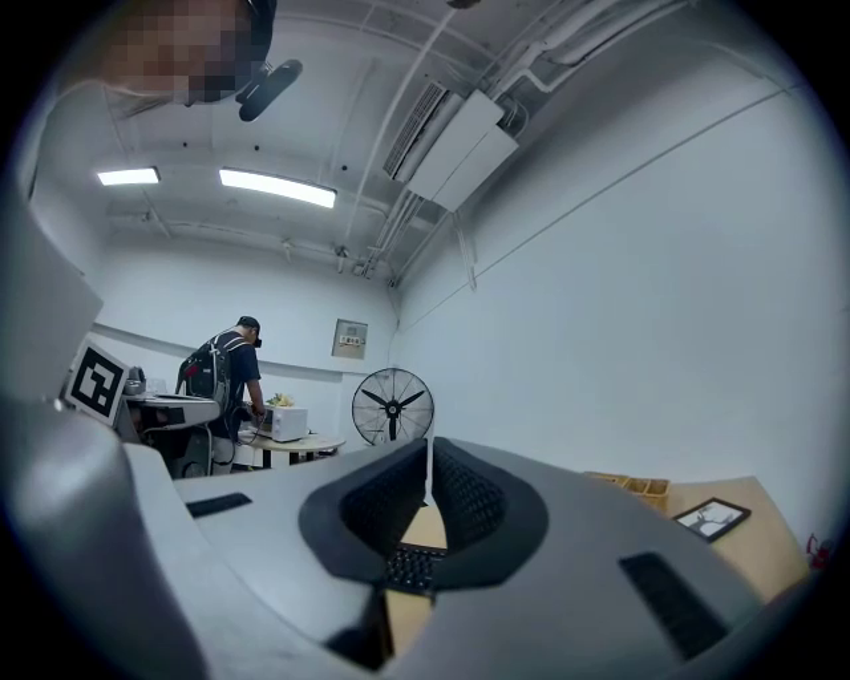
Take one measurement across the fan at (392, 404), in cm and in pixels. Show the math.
Physical size ≈ 72.7 cm
Opposite edges: (353, 410), (430, 399)
Size in pixels = √((430 - 353)² + (410 - 399)²) = 78 px
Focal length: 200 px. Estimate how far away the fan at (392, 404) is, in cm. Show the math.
Distance from the camera = focal length × physical size / size in pixels = 200 × 72.7 / 78 = 186.4 cm
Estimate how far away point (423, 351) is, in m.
2.17
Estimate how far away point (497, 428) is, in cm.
115.5
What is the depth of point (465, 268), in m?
1.73
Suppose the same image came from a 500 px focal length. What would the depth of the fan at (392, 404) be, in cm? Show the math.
Distance from the camera = focal length × physical size / size in pixels = 500 × 72.7 / 78 = 466.0 cm
